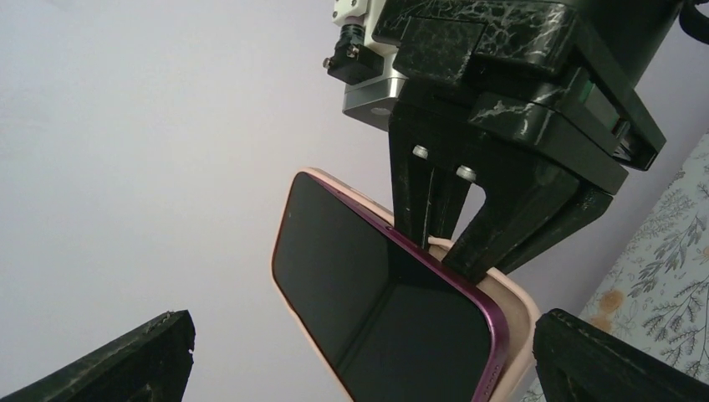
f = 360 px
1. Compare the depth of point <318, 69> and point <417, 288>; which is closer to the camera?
point <417, 288>
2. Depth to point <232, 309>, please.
about 406 mm
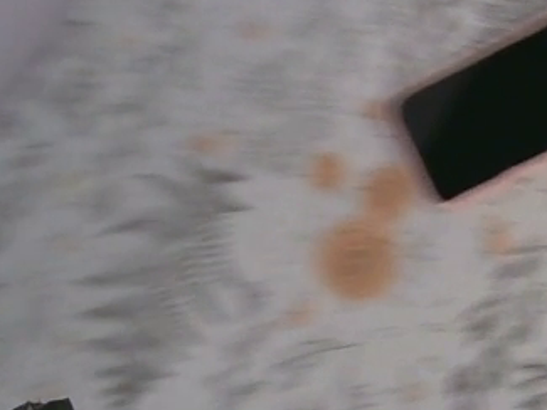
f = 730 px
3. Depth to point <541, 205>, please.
about 372 mm
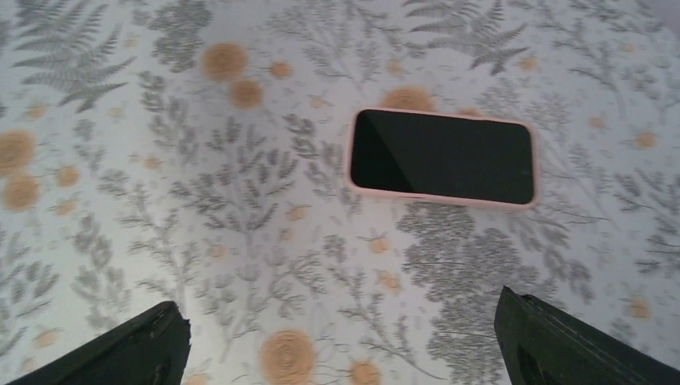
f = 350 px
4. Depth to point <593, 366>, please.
about 63 mm
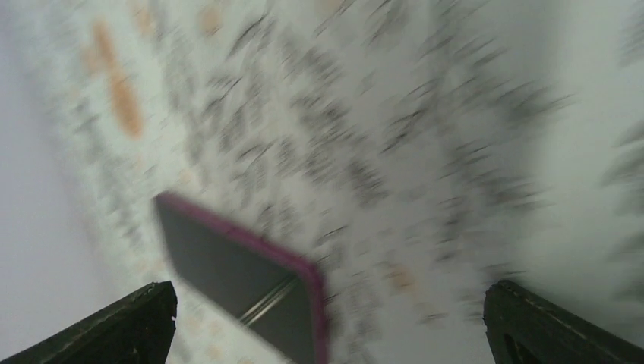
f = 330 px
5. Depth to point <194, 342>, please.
about 292 mm
